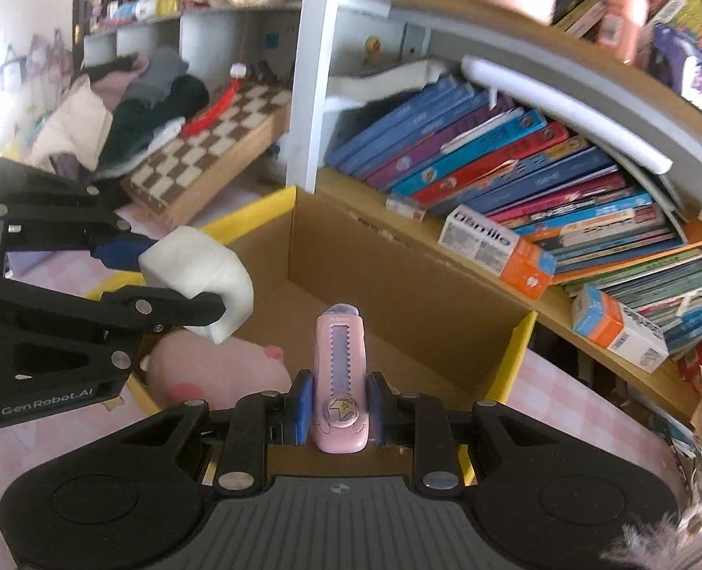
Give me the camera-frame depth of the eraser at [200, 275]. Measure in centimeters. Close to 13.4 cm.
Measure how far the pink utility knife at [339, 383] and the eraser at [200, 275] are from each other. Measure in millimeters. Approximately 73 mm.
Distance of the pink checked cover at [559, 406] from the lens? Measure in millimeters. I'd estimate 313 mm.
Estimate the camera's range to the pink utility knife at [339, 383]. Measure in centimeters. Its depth is about 14.1 cm.
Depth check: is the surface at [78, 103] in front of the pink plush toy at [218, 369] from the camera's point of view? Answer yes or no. No
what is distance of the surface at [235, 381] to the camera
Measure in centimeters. About 21.9 cm.
